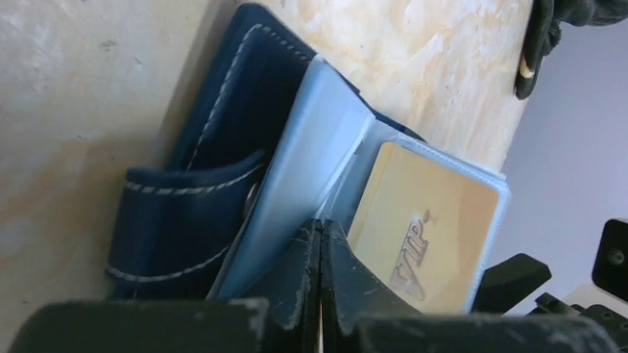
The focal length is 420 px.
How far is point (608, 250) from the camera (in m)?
0.237
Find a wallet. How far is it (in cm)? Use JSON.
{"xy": [185, 200], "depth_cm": 7.9}
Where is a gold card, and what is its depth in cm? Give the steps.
Position in the image: (426, 210)
Edge pixels: (358, 208), (480, 255)
Span in the image = sqrt((480 - 358)^2 + (255 - 208)^2) = 131 px
Actual span ≈ 5.1 cm
Depth = focal length * actual span / span in the image = 420 * 5.1 / 131 = 16.4 cm
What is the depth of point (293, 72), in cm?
9.6
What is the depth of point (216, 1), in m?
0.076
